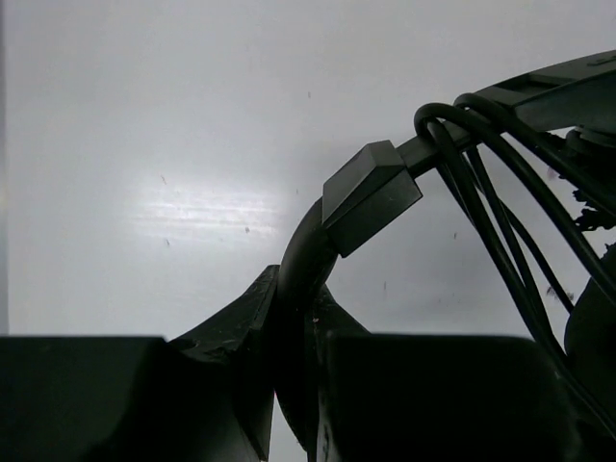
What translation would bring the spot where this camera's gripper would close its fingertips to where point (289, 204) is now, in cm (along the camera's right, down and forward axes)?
(-1.2, -4.6, 21.8)

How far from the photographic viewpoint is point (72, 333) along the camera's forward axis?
0.375 metres

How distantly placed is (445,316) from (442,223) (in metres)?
0.093

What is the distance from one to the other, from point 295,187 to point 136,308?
0.653 feet

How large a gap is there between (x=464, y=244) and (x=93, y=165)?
14.57 inches

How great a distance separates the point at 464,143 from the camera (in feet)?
0.321

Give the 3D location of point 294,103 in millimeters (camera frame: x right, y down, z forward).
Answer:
(-13, -125, 360)

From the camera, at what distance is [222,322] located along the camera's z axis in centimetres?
9.2

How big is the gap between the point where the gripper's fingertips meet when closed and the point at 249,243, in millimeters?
226

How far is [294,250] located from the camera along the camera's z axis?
10.8 centimetres

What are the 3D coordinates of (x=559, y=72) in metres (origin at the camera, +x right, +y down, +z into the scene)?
(0.067, -0.043, 0.099)

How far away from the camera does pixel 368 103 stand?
1.183 feet

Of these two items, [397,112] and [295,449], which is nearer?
[397,112]

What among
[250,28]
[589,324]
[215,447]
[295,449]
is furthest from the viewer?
[295,449]

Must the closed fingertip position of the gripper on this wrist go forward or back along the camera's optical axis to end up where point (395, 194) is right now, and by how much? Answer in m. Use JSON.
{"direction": "back", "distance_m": 0.055}

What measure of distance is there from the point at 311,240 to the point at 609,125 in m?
0.084

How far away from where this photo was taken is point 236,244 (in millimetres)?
370

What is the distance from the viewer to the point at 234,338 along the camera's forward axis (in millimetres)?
82

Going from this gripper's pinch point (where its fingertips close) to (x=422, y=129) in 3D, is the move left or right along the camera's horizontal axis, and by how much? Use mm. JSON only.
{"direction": "right", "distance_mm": 37}

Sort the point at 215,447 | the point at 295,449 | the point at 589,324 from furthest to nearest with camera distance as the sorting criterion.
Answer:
the point at 295,449, the point at 589,324, the point at 215,447

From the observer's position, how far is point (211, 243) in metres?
0.369

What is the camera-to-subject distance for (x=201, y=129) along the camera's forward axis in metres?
0.361

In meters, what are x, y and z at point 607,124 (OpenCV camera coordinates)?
(0.078, -0.029, 0.098)

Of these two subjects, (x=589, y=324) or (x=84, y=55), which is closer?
(x=589, y=324)

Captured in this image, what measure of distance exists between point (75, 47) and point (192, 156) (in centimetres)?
15.1

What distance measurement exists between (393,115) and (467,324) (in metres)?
0.220

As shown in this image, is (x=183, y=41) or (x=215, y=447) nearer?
(x=215, y=447)
